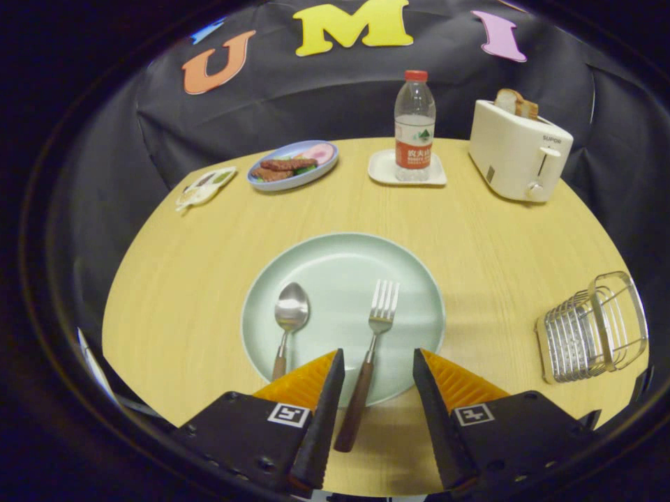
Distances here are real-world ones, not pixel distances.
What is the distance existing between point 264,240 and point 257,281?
0.110 metres

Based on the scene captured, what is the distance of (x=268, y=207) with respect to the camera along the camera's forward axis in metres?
0.403

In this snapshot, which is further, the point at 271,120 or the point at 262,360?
the point at 271,120

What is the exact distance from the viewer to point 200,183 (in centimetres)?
53.8

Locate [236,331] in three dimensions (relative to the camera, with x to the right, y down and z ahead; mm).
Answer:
(-124, 107, 235)

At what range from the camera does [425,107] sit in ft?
0.775

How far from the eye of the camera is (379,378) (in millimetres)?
167

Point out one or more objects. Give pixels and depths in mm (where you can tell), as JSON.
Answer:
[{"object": "table", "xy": [187, 279]}, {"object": "fork", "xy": [381, 314], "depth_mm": 211}, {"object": "spoon", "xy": [291, 312], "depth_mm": 231}, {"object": "pale green plate", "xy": [340, 268], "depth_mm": 262}, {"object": "small white dish", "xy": [205, 187], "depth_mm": 504}, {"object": "wire cutlery holder", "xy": [592, 331]}]

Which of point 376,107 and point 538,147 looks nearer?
point 538,147

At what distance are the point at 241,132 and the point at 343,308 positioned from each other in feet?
2.554

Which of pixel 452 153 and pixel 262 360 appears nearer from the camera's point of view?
pixel 262 360

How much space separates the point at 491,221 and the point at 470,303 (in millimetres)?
162

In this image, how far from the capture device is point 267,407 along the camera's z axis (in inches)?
2.62

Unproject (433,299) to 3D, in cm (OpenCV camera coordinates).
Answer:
(9.2, 5.4, 19.5)

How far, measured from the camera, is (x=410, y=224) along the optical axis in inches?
11.69

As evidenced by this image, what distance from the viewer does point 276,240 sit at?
0.332 meters

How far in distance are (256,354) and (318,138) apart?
70.8 centimetres

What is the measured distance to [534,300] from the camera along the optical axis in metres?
0.171
